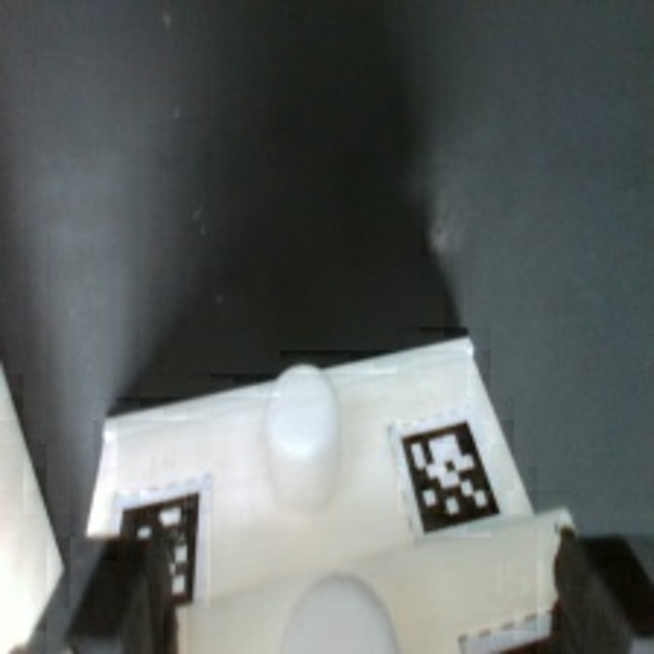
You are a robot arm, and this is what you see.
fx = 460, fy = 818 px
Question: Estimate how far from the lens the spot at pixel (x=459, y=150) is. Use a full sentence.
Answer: The camera is separated from the spot at pixel (x=459, y=150) by 12.8 centimeters.

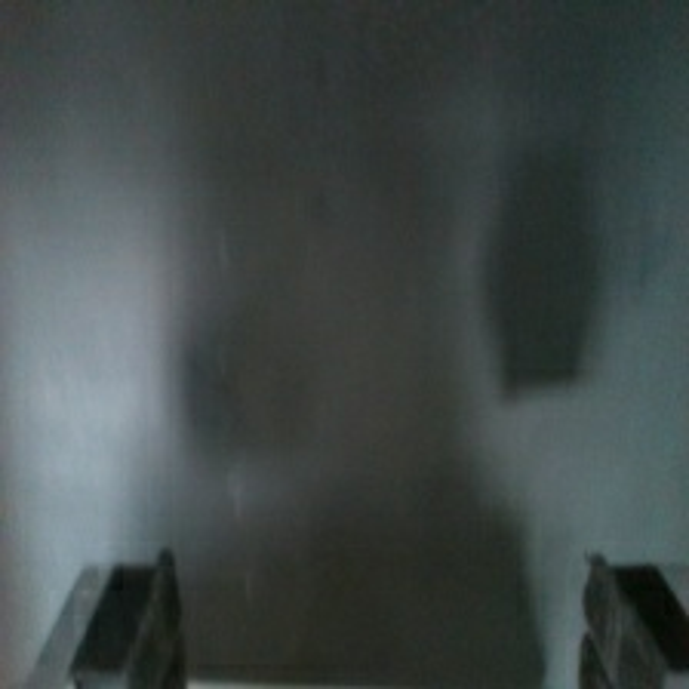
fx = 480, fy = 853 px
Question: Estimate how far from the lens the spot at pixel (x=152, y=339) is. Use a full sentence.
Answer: The camera is separated from the spot at pixel (x=152, y=339) by 8.6 centimeters.

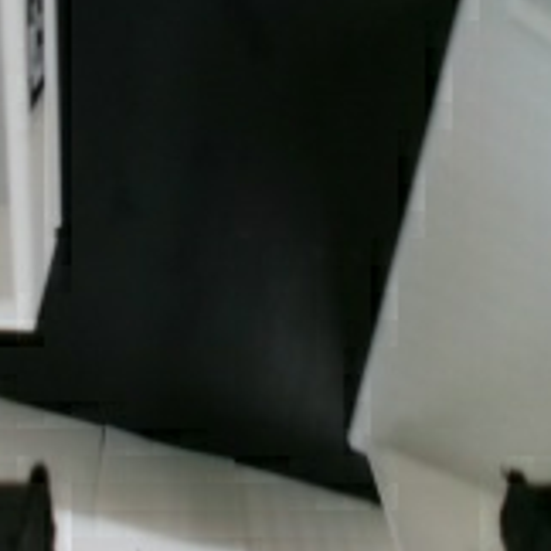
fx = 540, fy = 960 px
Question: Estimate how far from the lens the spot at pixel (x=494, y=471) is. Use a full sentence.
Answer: The camera is separated from the spot at pixel (x=494, y=471) by 24.1 centimeters.

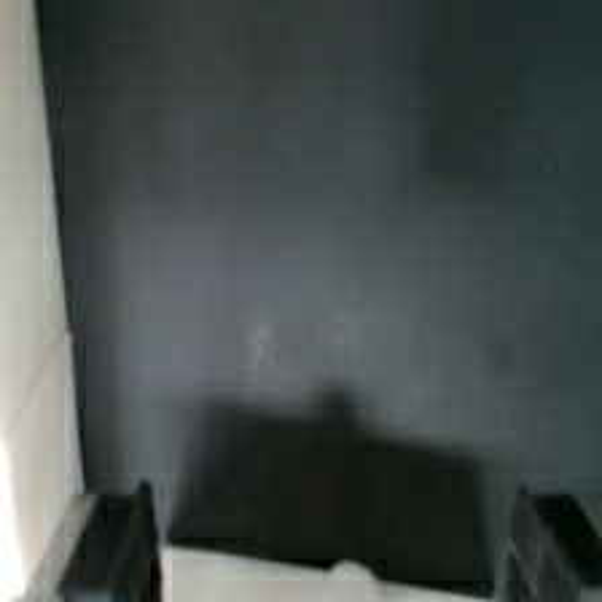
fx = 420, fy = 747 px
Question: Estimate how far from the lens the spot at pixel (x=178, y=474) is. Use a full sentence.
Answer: The camera is separated from the spot at pixel (x=178, y=474) by 12.9 centimeters.

